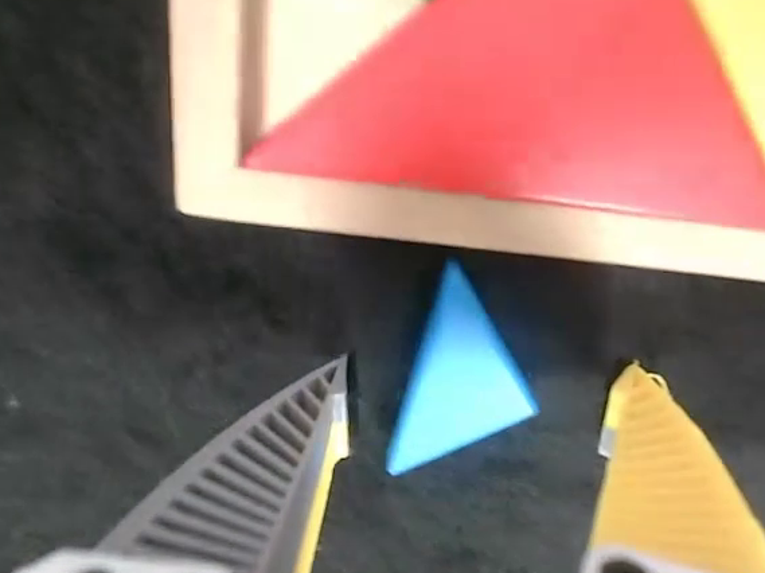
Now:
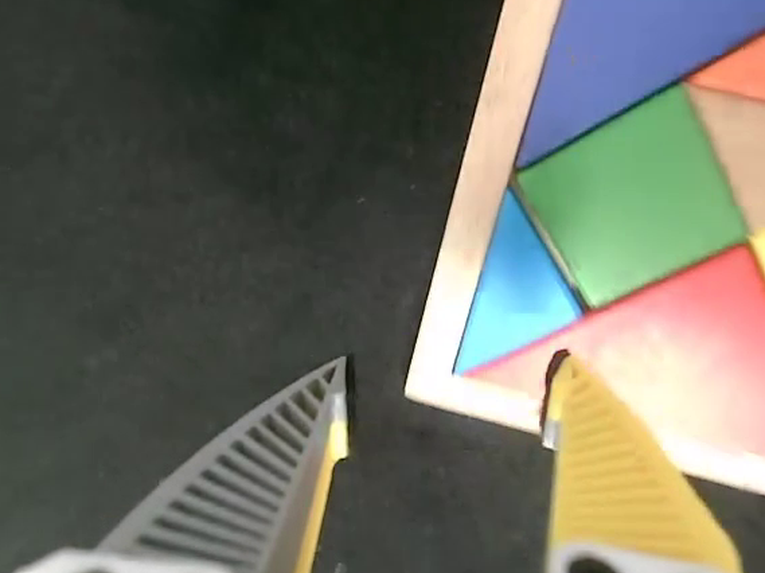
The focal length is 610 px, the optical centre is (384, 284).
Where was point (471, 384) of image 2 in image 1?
[304, 194]
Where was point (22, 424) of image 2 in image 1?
out of view
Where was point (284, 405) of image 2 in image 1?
on the gripper
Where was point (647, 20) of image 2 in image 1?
out of view
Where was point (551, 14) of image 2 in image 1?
out of view
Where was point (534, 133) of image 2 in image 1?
out of view
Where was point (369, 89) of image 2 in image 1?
out of view
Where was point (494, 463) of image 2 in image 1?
[364, 308]
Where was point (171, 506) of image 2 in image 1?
on the gripper
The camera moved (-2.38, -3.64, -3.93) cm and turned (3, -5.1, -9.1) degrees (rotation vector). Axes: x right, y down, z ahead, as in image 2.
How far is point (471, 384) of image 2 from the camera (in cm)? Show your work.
In image 1: (304, 194)
Lens distortion: small
Without the rotation = (304, 194) rotated by (-3, 5.1, 9.1) degrees = (371, 220)
Shift in y = 220 − 384 = -164 px
Pixels from centre = 220 − 284 = -64 px
Depth = (focal length × move down − pixels from centre × move ahead) ÷ shift = (610 × (-3.64) − (-64) × (-3.93)) ÷ (-164) = (-2220.4 − 251.52) ÷ (-164) = -2471.92 ÷ (-164) = 15.1 cm
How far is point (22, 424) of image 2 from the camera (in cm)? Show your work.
In image 1: out of view, so can't triangulate
Depth ≈ 19.0 cm
